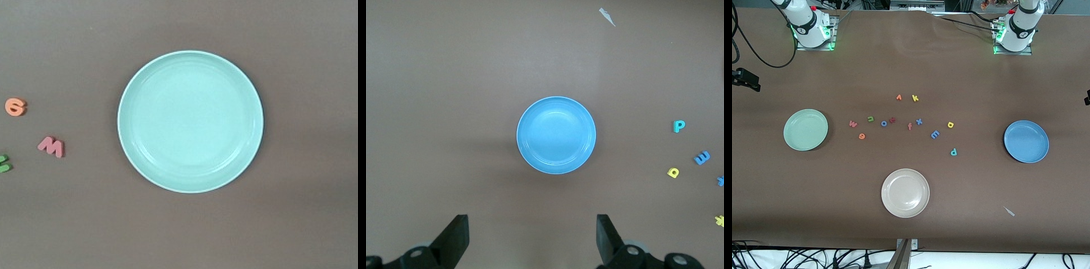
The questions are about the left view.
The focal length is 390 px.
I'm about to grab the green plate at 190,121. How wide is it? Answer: 7.9 inches
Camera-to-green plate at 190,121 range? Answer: 21.9 inches
